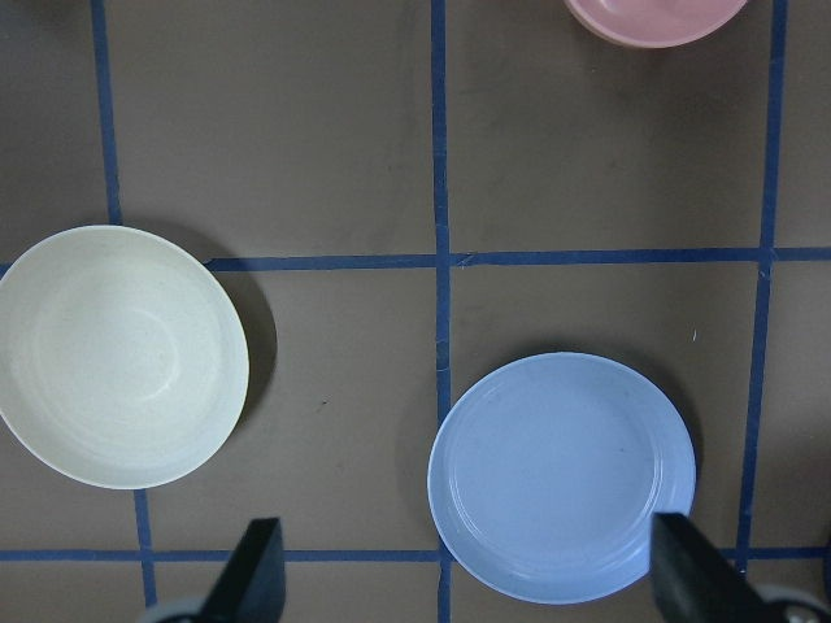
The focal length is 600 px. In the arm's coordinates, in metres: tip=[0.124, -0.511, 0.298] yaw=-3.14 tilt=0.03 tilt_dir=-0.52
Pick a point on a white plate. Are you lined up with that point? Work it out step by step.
White plate: pixel (558, 454)
Spot straight below the gripper: (446, 348)
Error right in the image ≈ 0.087 m
Error up in the image ≈ -0.086 m
Image right, in the arm's axes = (cos(yaw), sin(yaw)) = (cos(-3.14), sin(-3.14)) = (-1.000, -0.002)
Image up, in the arm's axes = (-sin(yaw), cos(yaw)) = (0.002, -1.000)
Move = error right × image right + error up × image up = 0.087 × (-1.000, -0.002) + (-0.086) × (0.002, -1.000) = (-0.087, 0.086) m
New position = tip + move = (0.124, -0.511) + (-0.087, 0.086) = (0.037, -0.425) m
Length of the move = √((-0.087)² + 0.086²) = 0.122 m
Lined up (within 0.02 m)? 0.122 ≥ 0.02, so no
